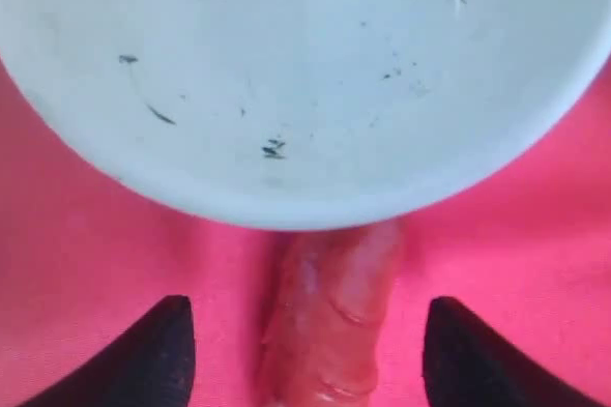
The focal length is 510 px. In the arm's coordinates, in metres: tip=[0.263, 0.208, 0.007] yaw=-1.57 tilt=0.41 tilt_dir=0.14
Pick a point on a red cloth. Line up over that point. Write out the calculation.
Red cloth: pixel (535, 248)
Going straight down, the gripper lands at: (314, 333)
Offset right in the picture ≈ 0.060 m
Offset up in the picture ≈ 0.020 m
Picture right, in the arm's axes = (cos(yaw), sin(yaw)) = (cos(-1.57), sin(-1.57)) = (0.001, -1.000)
Picture up, in the arm's axes = (-sin(yaw), cos(yaw)) = (1.000, 0.001)
Move = offset right * picture right + offset up * picture up = 0.060 * (0.001, -1.000) + 0.020 * (1.000, 0.001) = (0.020, -0.060) m
Goal = tip + move = (0.263, 0.208) + (0.020, -0.060) = (0.283, 0.148) m
Distance to move = sqrt(0.020^2 + (-0.060)^2) = 0.063 m
Already lined up (within 0.02 m)? 0.063 >= 0.02, so no
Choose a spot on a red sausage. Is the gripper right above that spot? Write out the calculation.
Red sausage: pixel (317, 376)
Going straight down, the gripper lands at: (314, 333)
Offset right in the picture ≈ 0.001 m
Offset up in the picture ≈ -0.008 m
Picture right, in the arm's axes = (cos(yaw), sin(yaw)) = (cos(-1.57), sin(-1.57)) = (0.001, -1.000)
Picture up, in the arm's axes = (-sin(yaw), cos(yaw)) = (1.000, 0.001)
Move = offset right * picture right + offset up * picture up = 0.001 * (0.001, -1.000) + (-0.008) * (1.000, 0.001) = (-0.008, -0.001) m
Goal = tip + move = (0.263, 0.208) + (-0.008, -0.001) = (0.255, 0.207) m
Distance to move = sqrt((-0.008)^2 + (-0.001)^2) = 0.008 m
Lined up (within 0.02 m)? 0.008 < 0.02, so yes
